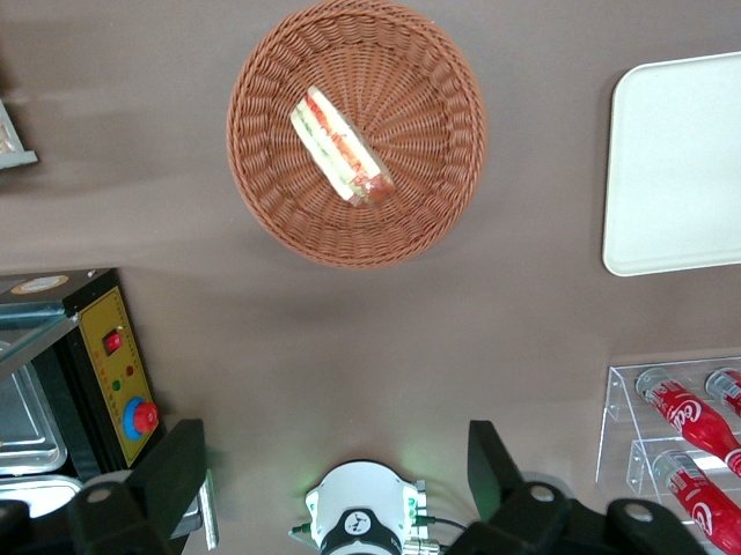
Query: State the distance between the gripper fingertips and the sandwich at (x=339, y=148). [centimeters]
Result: I'd put it at 36.0 cm.
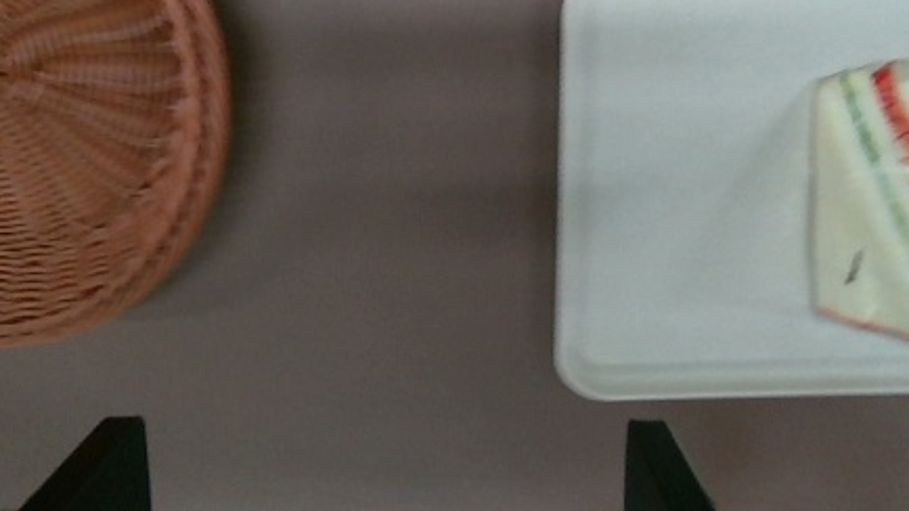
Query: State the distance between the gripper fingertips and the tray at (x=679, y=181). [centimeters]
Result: I'd put it at 32.3 cm.
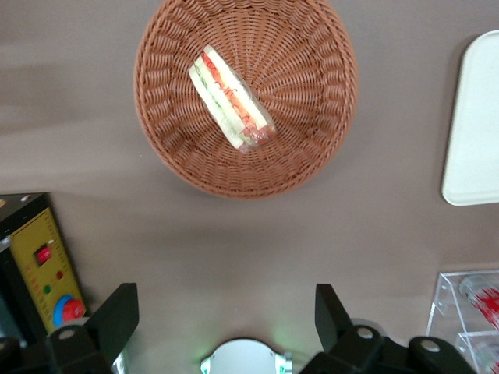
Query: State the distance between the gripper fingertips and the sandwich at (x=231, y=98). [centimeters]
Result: I'd put it at 25.4 cm.
